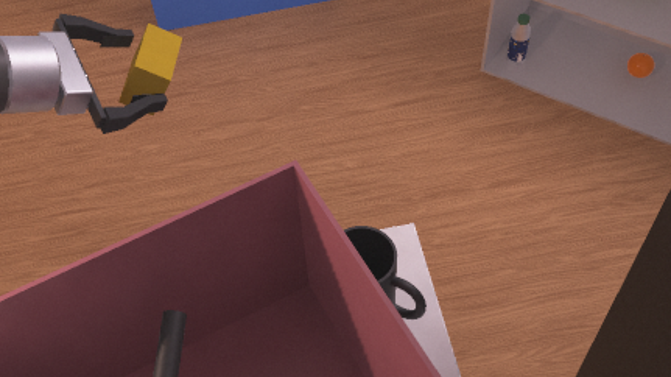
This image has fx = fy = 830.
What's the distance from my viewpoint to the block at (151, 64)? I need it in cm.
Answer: About 78.2 centimeters
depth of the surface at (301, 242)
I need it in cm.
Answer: About 82.3 centimeters
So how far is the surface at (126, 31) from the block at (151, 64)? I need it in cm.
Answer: About 6.5 centimeters
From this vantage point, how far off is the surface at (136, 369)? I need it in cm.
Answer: About 84.5 centimeters
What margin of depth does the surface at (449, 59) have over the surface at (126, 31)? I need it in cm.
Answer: About 152.6 centimeters
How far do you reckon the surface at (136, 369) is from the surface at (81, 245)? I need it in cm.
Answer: About 126.7 centimeters
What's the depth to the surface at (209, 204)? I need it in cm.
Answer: About 70.0 centimeters
